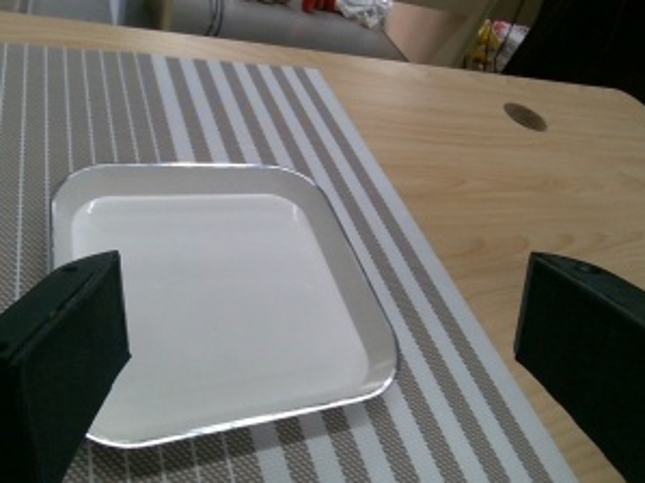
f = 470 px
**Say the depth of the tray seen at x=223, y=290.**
Looks like 23.6 cm.

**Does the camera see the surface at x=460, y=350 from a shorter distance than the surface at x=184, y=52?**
Yes.

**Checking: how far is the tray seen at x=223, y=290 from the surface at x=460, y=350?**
Looks like 13.3 cm.

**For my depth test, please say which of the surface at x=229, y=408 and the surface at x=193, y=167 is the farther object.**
The farther one is the surface at x=193, y=167.

